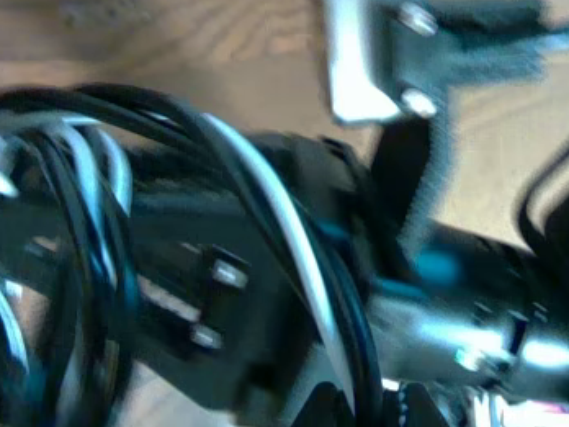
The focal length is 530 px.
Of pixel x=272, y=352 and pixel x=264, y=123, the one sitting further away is pixel x=264, y=123.
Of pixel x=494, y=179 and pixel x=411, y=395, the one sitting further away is pixel x=494, y=179.
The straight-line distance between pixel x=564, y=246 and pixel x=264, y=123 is 46.6cm.
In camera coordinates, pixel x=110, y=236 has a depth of 13.6cm.
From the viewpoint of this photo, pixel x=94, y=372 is 13.4cm away.
